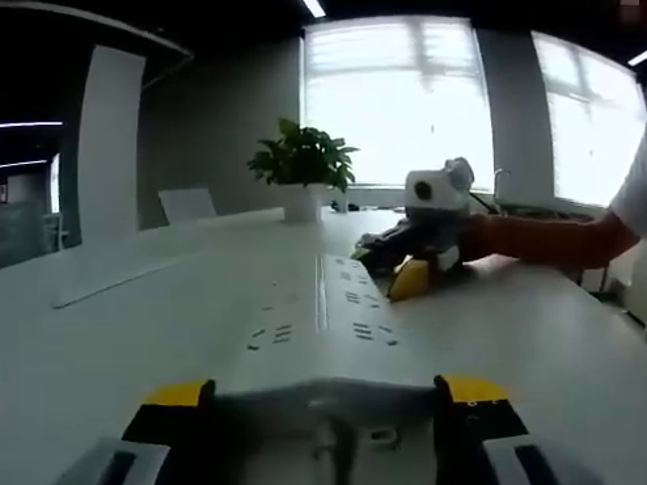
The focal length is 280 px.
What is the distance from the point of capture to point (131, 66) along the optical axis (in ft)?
6.572

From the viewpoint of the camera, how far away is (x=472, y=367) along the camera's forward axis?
0.408 feet

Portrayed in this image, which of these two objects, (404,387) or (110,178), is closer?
(404,387)

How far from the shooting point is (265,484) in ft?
0.203

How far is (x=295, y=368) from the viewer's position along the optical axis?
0.319 ft

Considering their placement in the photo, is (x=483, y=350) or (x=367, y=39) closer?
(x=483, y=350)

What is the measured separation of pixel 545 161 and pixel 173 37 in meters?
3.887

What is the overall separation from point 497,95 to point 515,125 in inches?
12.15

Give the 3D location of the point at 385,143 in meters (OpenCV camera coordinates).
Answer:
(0.548, -0.870, 2.289)

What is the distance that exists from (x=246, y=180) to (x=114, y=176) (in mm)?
1396

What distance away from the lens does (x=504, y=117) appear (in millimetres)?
1847

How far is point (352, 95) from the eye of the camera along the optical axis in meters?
2.289

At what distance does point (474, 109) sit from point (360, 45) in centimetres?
121.4

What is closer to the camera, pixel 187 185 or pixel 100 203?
pixel 100 203

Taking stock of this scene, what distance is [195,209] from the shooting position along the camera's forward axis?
1.466m

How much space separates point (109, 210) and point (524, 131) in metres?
3.887

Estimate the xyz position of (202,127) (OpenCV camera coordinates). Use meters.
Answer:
(-1.320, -1.269, 2.651)

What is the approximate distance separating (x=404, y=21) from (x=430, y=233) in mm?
2759

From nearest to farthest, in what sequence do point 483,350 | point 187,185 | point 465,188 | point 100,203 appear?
point 483,350, point 465,188, point 100,203, point 187,185

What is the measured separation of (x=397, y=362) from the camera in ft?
0.338

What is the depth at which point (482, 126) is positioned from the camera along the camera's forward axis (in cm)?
196.8

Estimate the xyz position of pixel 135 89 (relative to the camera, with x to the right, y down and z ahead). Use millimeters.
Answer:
(-2018, -1681, 2147)

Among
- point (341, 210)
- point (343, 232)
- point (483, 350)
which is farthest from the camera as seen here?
point (341, 210)
